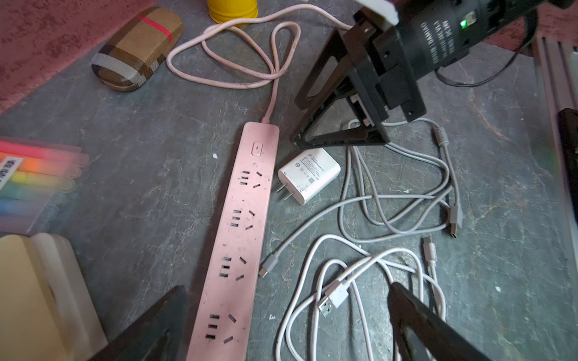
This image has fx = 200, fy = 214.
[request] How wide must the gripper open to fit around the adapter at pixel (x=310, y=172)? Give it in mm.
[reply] around 63 millimeters
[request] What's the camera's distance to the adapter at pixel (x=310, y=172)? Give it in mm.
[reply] around 231 millimeters
